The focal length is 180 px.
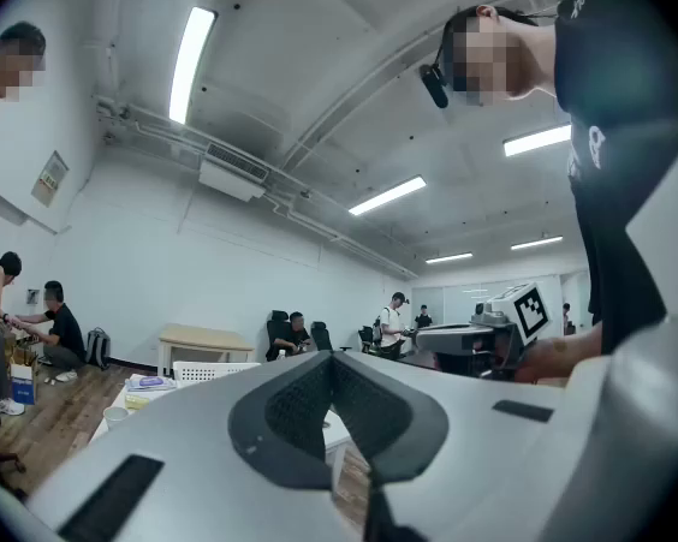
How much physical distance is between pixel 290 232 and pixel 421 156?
273.9 cm

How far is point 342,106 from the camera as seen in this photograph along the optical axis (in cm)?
172.9

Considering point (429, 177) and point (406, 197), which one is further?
point (406, 197)

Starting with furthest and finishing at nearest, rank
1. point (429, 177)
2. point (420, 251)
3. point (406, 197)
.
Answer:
point (420, 251) > point (406, 197) > point (429, 177)

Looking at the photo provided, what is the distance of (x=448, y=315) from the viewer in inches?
197.02

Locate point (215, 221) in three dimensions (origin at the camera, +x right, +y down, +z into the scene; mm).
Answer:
(-2038, -817, 2560)

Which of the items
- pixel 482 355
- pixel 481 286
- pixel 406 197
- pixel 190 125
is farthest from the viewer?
pixel 481 286

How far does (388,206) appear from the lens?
3985mm

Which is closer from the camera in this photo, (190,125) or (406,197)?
(190,125)

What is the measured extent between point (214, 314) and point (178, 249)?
1.156 meters

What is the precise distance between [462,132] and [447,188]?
1.277m

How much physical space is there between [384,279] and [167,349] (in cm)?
520.4

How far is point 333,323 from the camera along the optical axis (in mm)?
3920

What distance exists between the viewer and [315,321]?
142.89 inches

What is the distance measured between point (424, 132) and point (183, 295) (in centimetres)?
425.4

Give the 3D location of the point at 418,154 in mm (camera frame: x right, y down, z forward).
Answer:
(1310, -1852, 2492)

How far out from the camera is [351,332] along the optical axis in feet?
13.883

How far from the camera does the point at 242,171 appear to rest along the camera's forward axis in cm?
212.2

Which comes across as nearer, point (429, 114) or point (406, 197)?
point (429, 114)

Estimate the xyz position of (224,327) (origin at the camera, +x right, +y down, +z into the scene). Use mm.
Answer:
(-1806, 918, 2497)

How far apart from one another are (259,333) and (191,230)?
204.8 cm

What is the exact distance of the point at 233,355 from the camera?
2497 mm

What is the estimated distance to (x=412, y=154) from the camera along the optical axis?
251.6 cm
